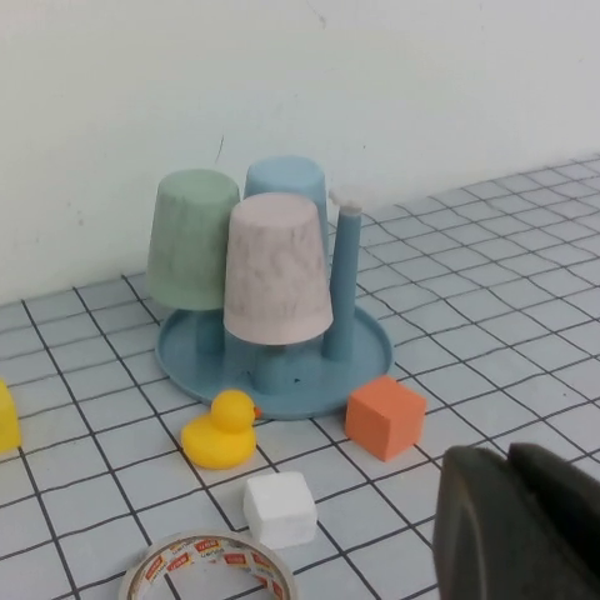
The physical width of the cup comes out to 0.067 metres.
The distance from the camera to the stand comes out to 0.613 metres.
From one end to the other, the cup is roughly 0.103 metres.
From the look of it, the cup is 0.487 metres from the camera.
